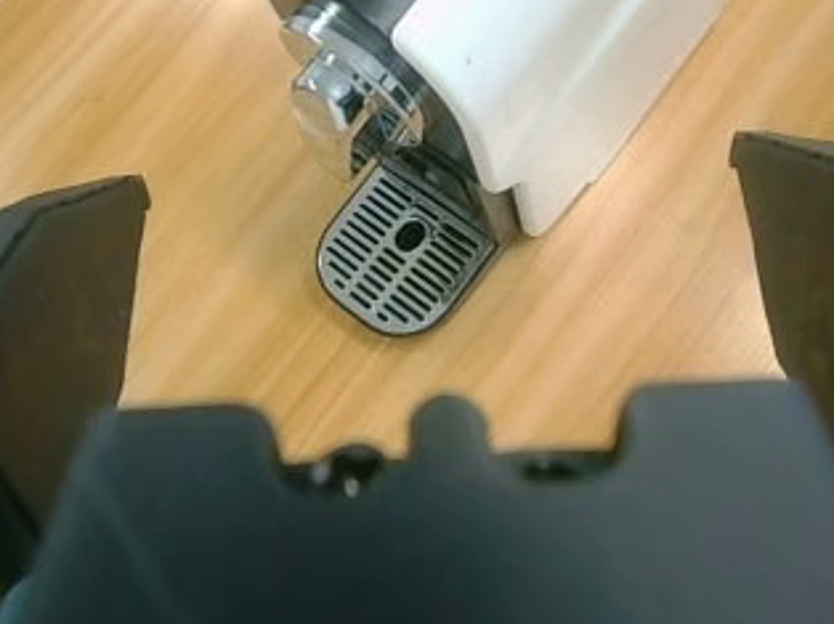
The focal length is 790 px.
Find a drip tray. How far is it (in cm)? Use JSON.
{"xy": [405, 250], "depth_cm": 42.1}
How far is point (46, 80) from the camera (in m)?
0.53
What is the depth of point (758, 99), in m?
0.44
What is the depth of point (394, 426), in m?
0.42
